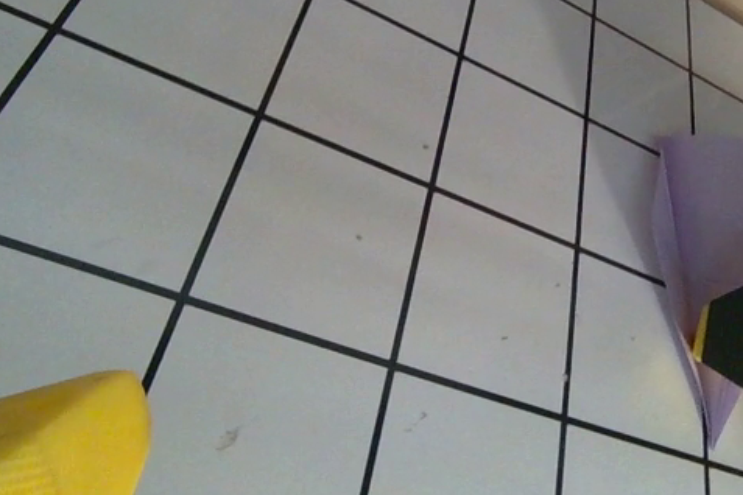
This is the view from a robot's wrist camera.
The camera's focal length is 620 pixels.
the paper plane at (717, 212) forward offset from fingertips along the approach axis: 13 inches
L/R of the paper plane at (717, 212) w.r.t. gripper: right
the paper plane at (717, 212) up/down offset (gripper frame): 6 inches down
